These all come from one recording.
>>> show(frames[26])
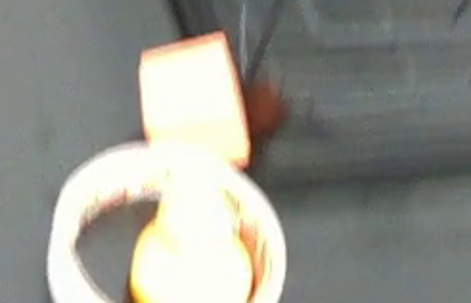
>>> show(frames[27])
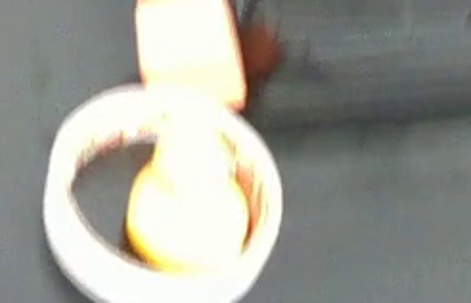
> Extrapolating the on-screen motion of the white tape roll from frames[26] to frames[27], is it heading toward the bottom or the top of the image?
The top
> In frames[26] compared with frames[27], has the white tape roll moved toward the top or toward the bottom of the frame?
Toward the bottom
